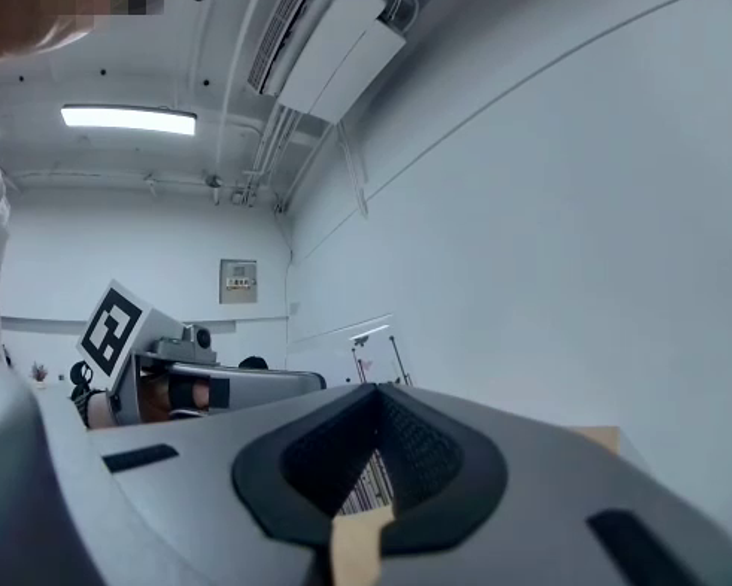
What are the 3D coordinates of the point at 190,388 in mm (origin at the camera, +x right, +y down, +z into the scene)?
(-117, 65, 123)

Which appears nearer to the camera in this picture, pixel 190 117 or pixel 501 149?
pixel 501 149

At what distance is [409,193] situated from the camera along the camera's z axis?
45.62 inches

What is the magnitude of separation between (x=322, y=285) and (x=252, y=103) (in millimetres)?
1819

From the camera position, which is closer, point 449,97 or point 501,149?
point 501,149

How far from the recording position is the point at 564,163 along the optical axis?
552 mm

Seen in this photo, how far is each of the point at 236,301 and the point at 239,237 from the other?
2.541ft

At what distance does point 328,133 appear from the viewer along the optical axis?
172.3 cm

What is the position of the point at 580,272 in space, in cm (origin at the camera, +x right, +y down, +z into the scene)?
(70.1, -6.0, 56.3)

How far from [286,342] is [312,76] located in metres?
2.614

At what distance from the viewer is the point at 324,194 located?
6.455ft

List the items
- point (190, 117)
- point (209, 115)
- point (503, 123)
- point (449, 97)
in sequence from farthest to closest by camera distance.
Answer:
1. point (209, 115)
2. point (190, 117)
3. point (449, 97)
4. point (503, 123)

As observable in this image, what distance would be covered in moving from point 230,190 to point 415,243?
7.831 feet

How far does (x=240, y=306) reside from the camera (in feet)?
7.893

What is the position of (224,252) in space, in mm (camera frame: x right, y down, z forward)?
(-1659, -455, 2371)

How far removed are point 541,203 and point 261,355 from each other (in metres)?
2.804

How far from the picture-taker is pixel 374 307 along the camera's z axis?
1440 millimetres

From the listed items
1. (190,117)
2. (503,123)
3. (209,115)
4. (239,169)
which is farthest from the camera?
(239,169)

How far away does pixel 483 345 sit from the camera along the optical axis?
0.870 meters

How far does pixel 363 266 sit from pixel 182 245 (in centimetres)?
217.0

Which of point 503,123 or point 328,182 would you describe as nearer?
point 503,123

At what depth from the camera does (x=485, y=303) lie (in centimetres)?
86.3

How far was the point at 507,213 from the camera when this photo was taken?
29.81 inches
